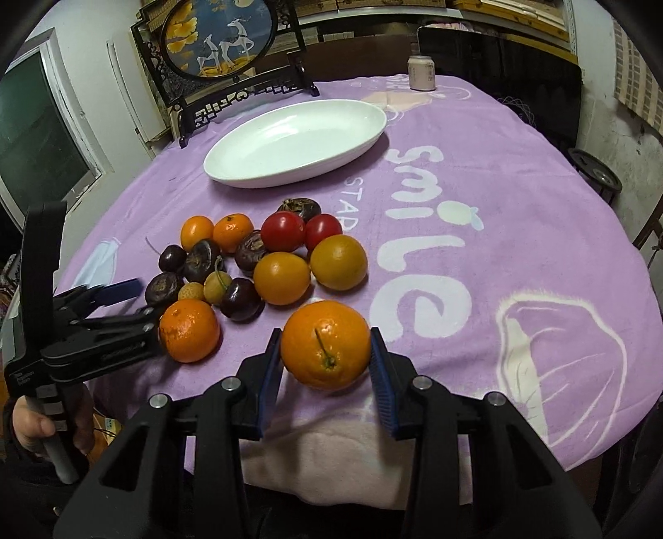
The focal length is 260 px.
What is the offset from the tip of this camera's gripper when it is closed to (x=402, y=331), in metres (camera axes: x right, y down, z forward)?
(0.043, -0.001, 0.015)

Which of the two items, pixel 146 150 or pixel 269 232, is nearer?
pixel 269 232

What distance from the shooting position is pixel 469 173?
8.83 inches

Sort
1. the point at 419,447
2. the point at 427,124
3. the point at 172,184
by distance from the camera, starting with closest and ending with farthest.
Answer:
the point at 419,447, the point at 427,124, the point at 172,184

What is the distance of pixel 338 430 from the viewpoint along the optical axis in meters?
0.110

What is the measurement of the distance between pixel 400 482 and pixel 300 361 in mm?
81

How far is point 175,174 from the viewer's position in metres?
0.389

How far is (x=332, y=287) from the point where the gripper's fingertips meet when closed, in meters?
0.041

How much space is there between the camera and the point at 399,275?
0.171 metres

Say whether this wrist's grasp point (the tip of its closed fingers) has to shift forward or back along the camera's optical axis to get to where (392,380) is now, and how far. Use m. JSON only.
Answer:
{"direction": "back", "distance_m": 0.051}

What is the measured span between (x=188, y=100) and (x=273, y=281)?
164.5 centimetres

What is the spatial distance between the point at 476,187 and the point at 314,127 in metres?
0.268

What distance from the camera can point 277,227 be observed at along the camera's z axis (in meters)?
0.170

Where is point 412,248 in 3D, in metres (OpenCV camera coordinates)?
(0.062, -0.016, 0.182)

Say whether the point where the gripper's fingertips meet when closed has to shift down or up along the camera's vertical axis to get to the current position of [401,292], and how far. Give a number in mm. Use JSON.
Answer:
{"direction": "up", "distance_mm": 22}

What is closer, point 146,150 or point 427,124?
point 427,124

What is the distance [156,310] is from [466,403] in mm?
218

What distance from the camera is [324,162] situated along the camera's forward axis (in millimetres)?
229

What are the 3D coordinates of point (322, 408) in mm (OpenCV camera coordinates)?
(-3, 72, 119)

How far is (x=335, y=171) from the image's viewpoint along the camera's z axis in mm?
272

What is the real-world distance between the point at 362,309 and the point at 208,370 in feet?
0.365

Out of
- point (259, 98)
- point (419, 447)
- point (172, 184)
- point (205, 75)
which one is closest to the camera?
point (419, 447)

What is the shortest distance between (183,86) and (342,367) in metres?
1.851

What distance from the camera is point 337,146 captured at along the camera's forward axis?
29.9 centimetres

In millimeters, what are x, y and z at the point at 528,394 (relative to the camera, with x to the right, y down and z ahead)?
(109, 67, 94)

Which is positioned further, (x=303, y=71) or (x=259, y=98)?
(x=259, y=98)

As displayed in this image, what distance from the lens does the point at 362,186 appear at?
24.4 cm
